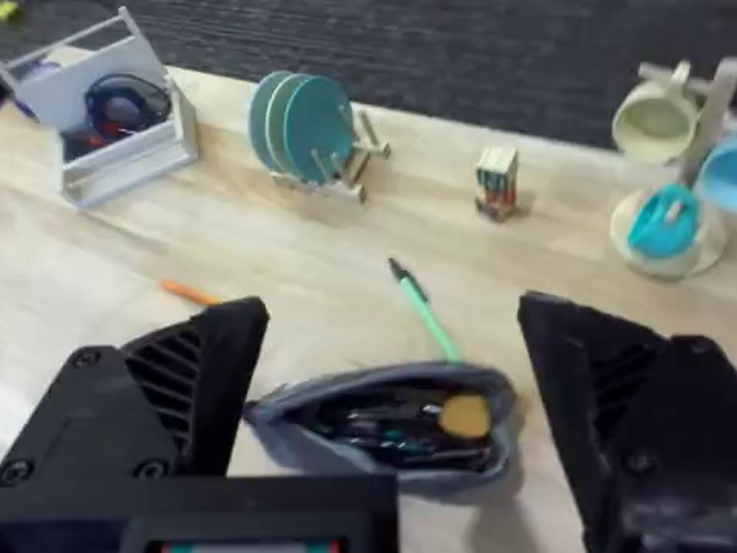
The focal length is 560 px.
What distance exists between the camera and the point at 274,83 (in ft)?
1.983

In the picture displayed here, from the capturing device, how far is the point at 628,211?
538 mm

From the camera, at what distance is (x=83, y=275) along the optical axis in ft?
2.351

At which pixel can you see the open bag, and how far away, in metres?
(390, 423), 0.487 metres

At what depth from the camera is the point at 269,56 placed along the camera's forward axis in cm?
228.2

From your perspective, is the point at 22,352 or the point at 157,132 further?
the point at 157,132

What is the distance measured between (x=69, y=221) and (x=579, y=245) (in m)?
0.652

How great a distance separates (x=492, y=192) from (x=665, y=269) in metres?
0.172

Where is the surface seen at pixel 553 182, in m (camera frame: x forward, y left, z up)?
(0.588, -0.197, 0.100)

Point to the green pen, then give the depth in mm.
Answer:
[419, 312], 555 mm

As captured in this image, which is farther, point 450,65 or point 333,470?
point 450,65

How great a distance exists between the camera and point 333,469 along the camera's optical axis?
0.455m

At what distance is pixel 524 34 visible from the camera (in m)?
1.922

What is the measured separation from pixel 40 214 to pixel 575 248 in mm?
707

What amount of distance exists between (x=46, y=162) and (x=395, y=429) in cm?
68.9

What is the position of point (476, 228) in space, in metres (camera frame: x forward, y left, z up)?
(0.588, -0.114, 0.051)

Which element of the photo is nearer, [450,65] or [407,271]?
[407,271]

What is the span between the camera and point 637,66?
1.712m

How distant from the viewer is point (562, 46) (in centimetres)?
184.4
